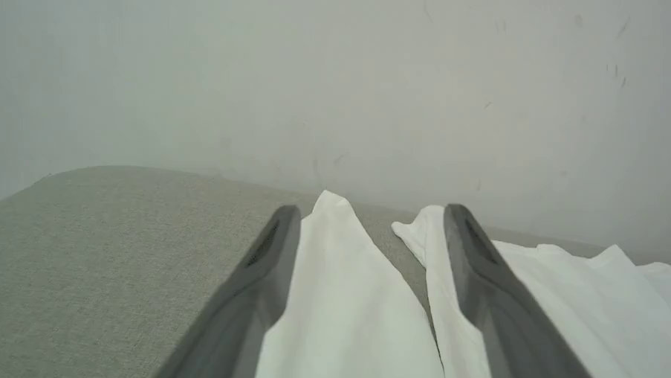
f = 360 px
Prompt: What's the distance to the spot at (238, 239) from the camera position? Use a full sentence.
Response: The distance from the camera to the spot at (238, 239) is 0.356 m.

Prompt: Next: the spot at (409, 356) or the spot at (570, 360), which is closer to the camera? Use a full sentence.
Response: Measured from the camera, the closer of the spot at (409, 356) and the spot at (570, 360) is the spot at (570, 360).

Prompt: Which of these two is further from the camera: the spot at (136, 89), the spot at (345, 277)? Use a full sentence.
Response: Depth comparison of the spot at (136, 89) and the spot at (345, 277): the farther is the spot at (136, 89).

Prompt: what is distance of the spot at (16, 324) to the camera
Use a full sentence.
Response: The distance between the lens and the spot at (16, 324) is 0.256 m.

